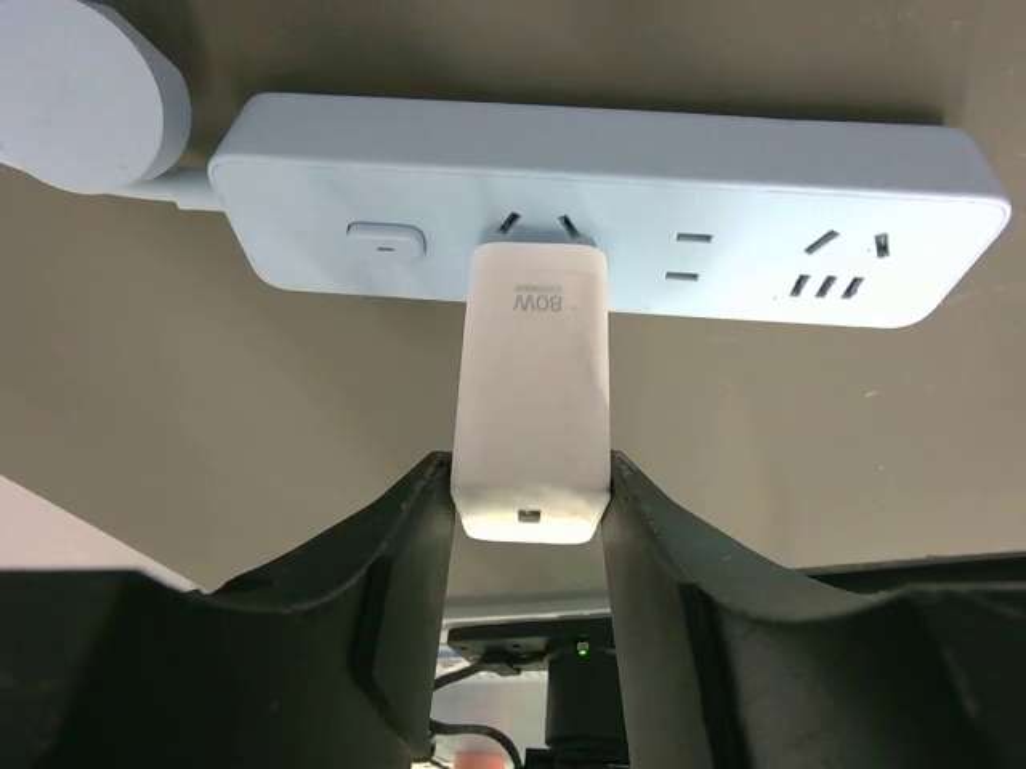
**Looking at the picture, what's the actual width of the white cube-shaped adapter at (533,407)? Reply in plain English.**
For the white cube-shaped adapter at (533,407), the width is 3.1 cm.

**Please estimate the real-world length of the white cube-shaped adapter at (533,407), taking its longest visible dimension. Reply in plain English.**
At its longest, the white cube-shaped adapter at (533,407) measures roughly 6.6 cm.

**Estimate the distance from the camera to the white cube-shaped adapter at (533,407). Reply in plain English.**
Relative to the camera, the white cube-shaped adapter at (533,407) sits at a depth of 13.0 cm.

